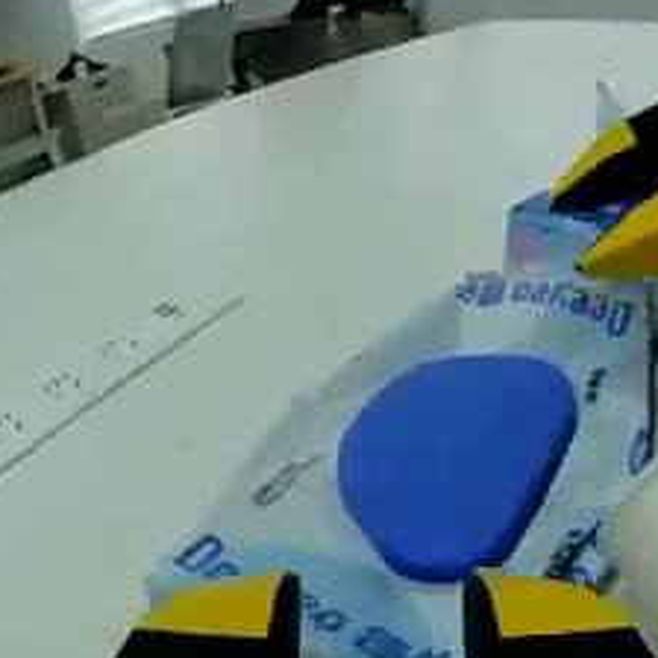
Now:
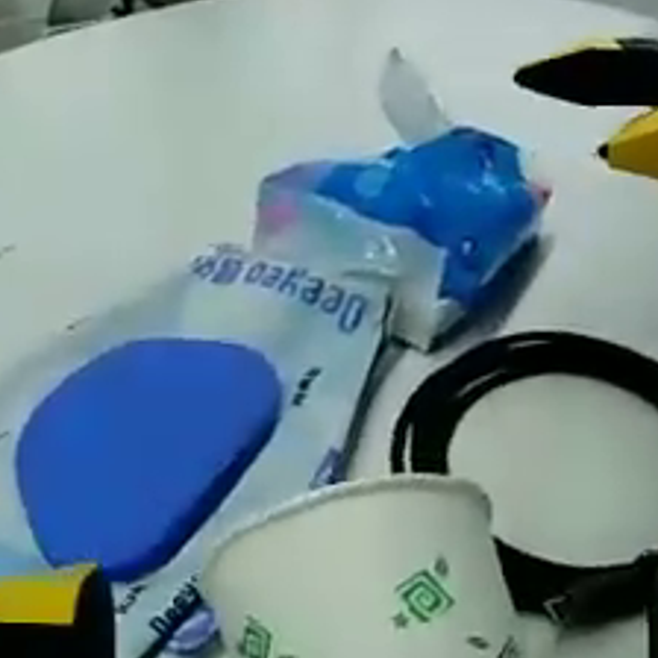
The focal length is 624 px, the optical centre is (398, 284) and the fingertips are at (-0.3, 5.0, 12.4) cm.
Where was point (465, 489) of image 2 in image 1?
out of view
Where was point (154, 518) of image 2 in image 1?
[497, 513]
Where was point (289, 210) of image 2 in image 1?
[538, 234]
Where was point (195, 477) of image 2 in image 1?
[519, 474]
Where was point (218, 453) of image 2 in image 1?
[533, 452]
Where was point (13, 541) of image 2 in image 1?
[352, 554]
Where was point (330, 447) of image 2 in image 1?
[638, 430]
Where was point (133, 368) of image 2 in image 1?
[430, 387]
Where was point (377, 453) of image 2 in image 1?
out of view
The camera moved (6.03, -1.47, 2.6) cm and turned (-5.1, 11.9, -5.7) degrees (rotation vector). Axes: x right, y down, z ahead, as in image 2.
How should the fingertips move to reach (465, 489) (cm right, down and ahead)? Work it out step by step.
Match in image 1: out of view, so can't triangulate
Depth by eye ≈ 13.2 cm
Right of the camera ≈ 1.5 cm
Down from the camera ≈ 4.5 cm
Offset = (right, down, depth) - fingertips = (1.5, 4.5, 13.2) - (-0.3, 5.0, 12.4) = (1.8, -0.5, 0.8) cm
Is that point where the fingertips would close? maybe
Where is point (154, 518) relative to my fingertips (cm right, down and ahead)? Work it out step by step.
Match in image 1: (497, 513)
Lens distortion: too large to triangulate
Depth by eye ≈ 17.0 cm
Right of the camera ≈ -7.4 cm
Down from the camera ≈ 7.1 cm
Offset = (right, down, depth) - fingertips = (-7.4, 7.1, 17.0) - (-0.3, 5.0, 12.4) = (-7.1, 2.1, 4.6) cm
Is that point where the fingertips would close? no
